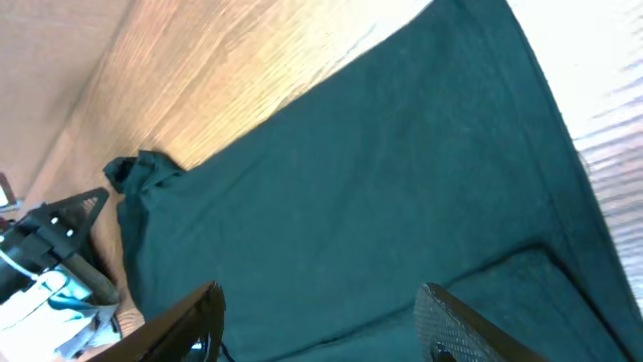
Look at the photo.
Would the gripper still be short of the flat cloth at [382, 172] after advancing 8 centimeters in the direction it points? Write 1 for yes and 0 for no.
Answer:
1
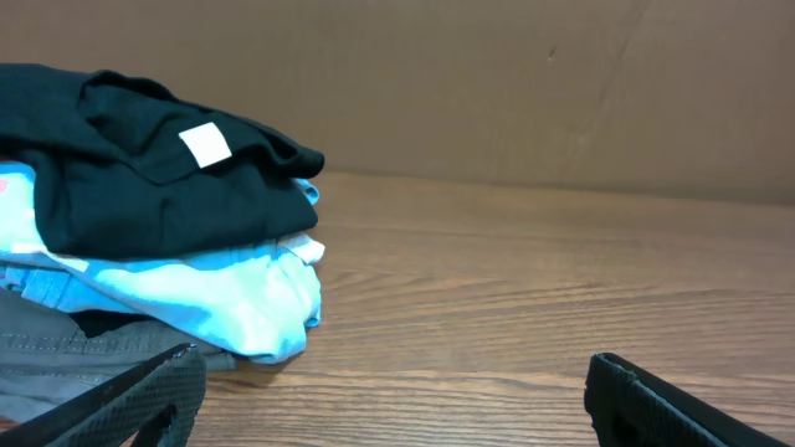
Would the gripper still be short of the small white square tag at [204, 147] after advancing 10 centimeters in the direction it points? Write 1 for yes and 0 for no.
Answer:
1
